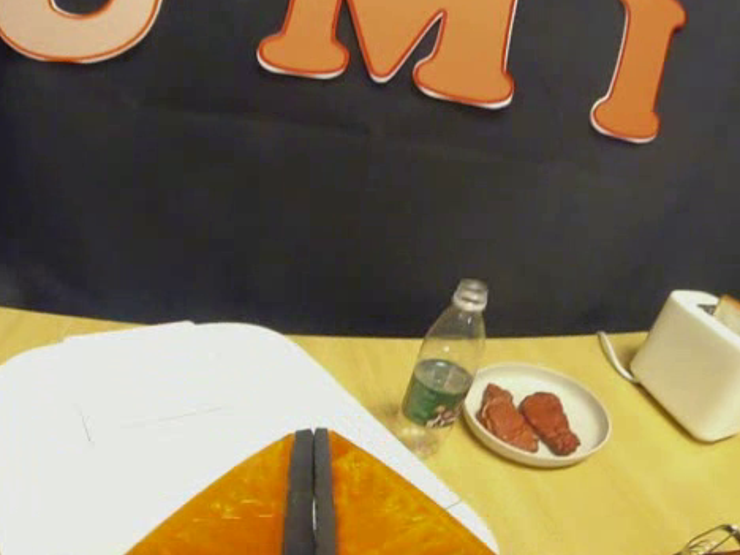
I want to know how far the spot at pixel (146, 26) is from the camera. -> 20.5 inches
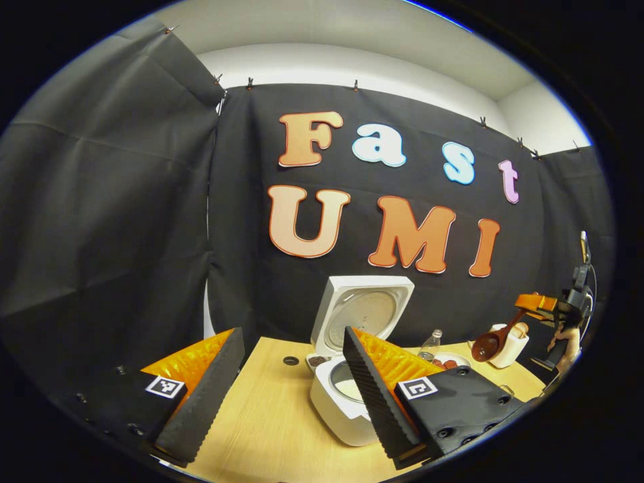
I want to know how far the bottle at (431, 343) is from the camera. -> 21.3 inches
